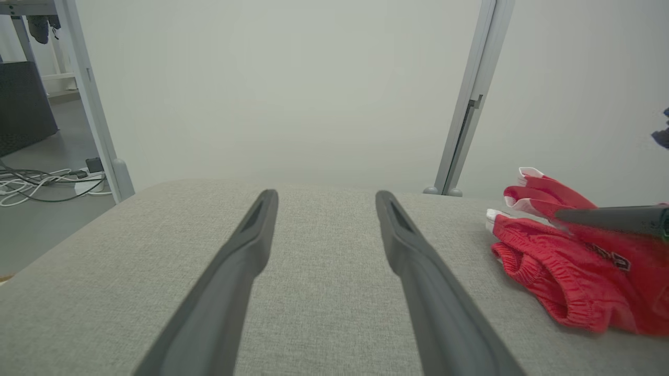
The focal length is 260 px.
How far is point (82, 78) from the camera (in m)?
0.69
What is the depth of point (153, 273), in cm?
25.2
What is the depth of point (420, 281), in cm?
6.8
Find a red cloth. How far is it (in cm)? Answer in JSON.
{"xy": [584, 290], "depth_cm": 20.4}
